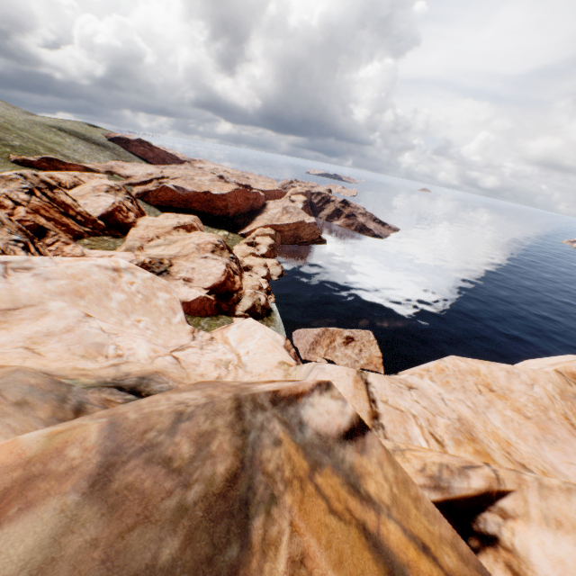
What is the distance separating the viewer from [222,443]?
355 centimetres

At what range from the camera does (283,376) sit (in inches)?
454

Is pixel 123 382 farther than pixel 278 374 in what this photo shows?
No

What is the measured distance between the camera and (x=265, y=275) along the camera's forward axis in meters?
58.4

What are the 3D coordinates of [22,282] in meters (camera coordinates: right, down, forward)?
(-10.18, -0.22, 11.02)

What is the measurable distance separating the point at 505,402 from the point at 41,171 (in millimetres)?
82367

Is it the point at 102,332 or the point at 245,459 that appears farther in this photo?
the point at 102,332

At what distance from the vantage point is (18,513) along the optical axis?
9.10 ft

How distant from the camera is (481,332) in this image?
57000 millimetres

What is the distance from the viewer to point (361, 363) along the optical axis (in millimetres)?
42125

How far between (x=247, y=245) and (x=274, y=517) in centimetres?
6798

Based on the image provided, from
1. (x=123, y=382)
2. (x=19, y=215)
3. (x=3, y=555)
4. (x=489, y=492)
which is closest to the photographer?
(x=3, y=555)

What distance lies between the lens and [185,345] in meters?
13.0

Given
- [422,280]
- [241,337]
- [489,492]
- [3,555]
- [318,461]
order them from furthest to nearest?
1. [422,280]
2. [241,337]
3. [489,492]
4. [318,461]
5. [3,555]

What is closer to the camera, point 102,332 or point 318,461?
point 318,461

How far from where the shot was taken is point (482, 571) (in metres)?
3.72

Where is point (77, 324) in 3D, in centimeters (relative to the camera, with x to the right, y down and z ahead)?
(-759, 132, 1040)

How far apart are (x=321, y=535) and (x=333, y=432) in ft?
4.67

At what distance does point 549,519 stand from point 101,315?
14.7 meters

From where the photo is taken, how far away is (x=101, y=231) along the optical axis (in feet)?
157

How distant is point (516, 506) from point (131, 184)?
8790cm

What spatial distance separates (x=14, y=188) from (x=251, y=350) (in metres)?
46.5

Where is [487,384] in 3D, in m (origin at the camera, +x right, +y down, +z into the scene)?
(8.76, 4.25, 12.66)
